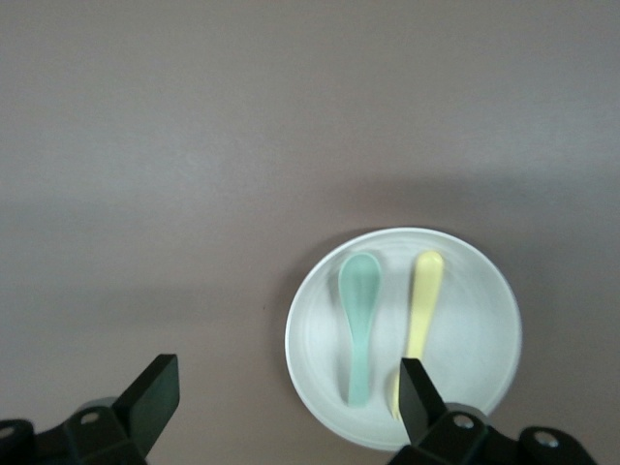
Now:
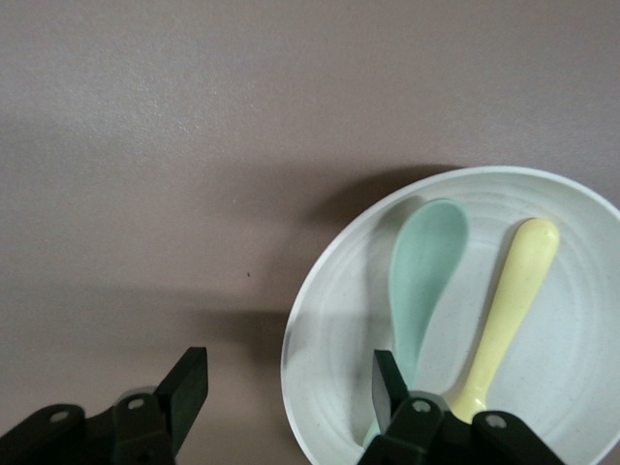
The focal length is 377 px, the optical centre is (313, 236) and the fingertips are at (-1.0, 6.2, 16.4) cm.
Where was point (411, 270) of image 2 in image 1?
[354, 293]
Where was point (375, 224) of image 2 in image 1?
[329, 268]
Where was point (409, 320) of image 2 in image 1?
[359, 323]
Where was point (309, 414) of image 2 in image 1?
[309, 385]
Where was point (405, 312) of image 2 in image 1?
[355, 319]
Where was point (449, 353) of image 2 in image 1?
[392, 340]
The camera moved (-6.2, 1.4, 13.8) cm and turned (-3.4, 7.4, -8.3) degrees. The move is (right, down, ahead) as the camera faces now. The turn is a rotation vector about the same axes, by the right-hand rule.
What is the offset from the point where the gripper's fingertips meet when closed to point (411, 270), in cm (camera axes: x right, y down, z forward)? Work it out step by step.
Same point in image 1: (354, 293)
Lens distortion: small
With the camera's turn undone = (354, 293) rotated by (3.4, -7.4, 8.3) degrees = (298, 272)
Disparity in x = 298 − 411 = -113 px
Pixels from centre = 298 − 313 = -15 px
Depth = (focal length × move right − pixels from centre × move ahead) / disparity = (377 × (-6.2) − (-15) × 13.8) / (-113) = (-2337.4 − (-207)) / (-113) = -2130.4 / (-113) = 18.9 cm
Right of the camera = (x − centre x) × depth / focal length = (411 − 313) × 18.9 / 377 = 4.9 cm
Down from the camera = (y − centre y) × depth / focal length = (270 − 236) × 18.9 / 377 = 1.7 cm
From the fingertips = (right, down, depth) − fingertips = (4.9, 1.7, 18.9) − (-1.0, 6.2, 16.4) = (5.9, -4.5, 2.5) cm
Between the fingers? no
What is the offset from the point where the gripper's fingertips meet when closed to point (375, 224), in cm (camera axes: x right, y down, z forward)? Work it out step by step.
Same point in image 1: (329, 268)
Lens distortion: small
With the camera's turn undone = (329, 268) rotated by (3.4, -7.4, 8.3) degrees = (277, 244)
Disparity in x = 277 − 375 = -98 px
Pixels from centre = 277 − 313 = -36 px
Depth = (focal length × move right − pixels from centre × move ahead) / disparity = (377 × (-6.2) − (-36) × 13.8) / (-98) = (-2337.4 − (-496.8)) / (-98) = -1840.6 / (-98) = 18.8 cm
Right of the camera = (x − centre x) × depth / focal length = (375 − 313) × 18.8 / 377 = 3.1 cm
Down from the camera = (y − centre y) × depth / focal length = (224 − 236) × 18.8 / 377 = -0.6 cm
From the fingertips = (right, down, depth) − fingertips = (3.1, -0.6, 18.8) − (-1.0, 6.2, 16.4) = (4.1, -6.8, 2.4) cm
Between the fingers? no
